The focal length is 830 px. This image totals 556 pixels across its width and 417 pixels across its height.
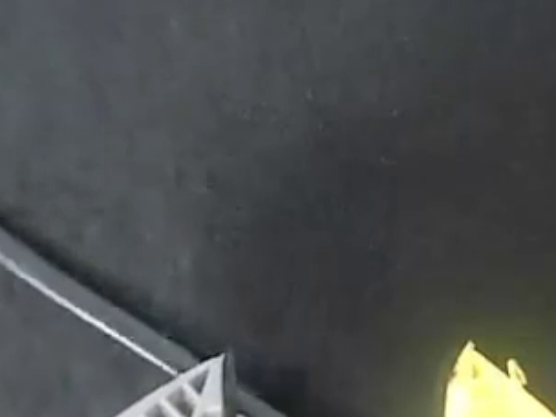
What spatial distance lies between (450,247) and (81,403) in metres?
0.064

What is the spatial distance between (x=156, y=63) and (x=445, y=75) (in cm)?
4.4

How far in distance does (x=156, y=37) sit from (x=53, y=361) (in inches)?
2.09

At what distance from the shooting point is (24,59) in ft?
0.429

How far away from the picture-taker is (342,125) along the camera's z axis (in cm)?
12.9

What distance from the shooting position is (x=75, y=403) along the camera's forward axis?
0.133 meters

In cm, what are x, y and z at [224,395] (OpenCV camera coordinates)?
(-0.8, 2.6, 11.6)

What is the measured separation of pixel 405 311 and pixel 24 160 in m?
0.064

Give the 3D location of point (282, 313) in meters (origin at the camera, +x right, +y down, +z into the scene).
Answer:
(0.001, 0.017, 0.131)

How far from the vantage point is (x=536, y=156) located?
5.05 inches

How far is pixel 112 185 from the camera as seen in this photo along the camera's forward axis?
0.131 metres

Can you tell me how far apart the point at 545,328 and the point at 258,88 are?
0.193ft

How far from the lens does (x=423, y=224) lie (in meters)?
0.130

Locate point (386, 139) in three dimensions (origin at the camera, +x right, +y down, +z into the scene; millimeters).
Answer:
(17, -11, 129)

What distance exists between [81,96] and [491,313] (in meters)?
0.072

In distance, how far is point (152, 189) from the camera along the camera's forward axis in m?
0.131

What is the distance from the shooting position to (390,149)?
12.9 centimetres

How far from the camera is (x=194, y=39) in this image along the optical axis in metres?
0.130
